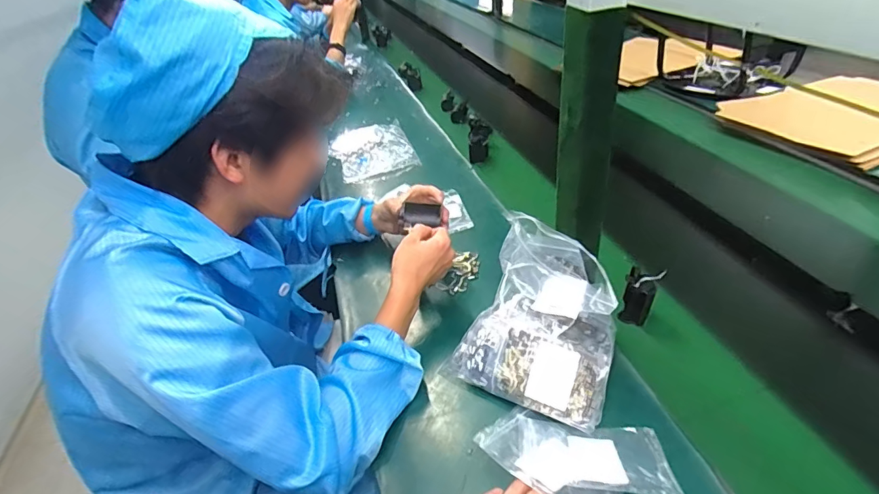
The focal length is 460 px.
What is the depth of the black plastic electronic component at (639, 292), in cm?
65.7
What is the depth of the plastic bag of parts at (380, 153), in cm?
121.5
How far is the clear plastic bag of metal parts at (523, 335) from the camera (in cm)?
58.8
